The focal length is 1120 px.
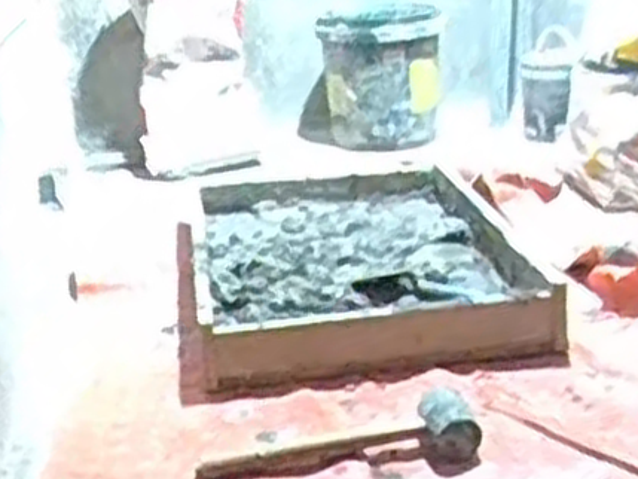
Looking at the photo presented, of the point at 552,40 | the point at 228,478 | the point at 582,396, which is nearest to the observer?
the point at 228,478

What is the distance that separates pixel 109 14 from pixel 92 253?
886 mm

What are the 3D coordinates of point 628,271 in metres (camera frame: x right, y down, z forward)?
(0.465, 0.048, 1.709)

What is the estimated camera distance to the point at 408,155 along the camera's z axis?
108.28 inches

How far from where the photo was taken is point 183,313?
73.30 inches

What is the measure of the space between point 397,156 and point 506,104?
29.6 centimetres

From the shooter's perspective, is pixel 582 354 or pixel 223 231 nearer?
pixel 582 354

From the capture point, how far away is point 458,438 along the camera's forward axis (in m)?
1.363

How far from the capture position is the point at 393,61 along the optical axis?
8.918ft

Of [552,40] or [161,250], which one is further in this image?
[552,40]

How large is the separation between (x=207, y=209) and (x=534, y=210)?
62.2 centimetres

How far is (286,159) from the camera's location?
2.798m

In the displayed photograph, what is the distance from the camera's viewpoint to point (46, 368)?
1.667 metres

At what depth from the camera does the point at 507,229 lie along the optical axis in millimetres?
2017

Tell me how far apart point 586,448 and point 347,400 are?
12.88 inches

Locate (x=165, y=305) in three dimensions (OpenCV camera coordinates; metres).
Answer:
(-0.264, 0.114, 1.917)

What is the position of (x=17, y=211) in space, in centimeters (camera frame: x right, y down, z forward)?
(-65.3, -5.9, 239.8)

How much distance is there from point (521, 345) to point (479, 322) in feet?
0.235

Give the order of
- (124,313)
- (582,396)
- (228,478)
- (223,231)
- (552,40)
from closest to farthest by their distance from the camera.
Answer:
1. (228,478)
2. (582,396)
3. (124,313)
4. (223,231)
5. (552,40)

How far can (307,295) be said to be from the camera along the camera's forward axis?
1689 millimetres

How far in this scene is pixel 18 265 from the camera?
207.8 centimetres

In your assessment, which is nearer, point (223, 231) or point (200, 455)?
point (200, 455)

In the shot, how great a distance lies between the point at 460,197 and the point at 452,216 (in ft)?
0.279
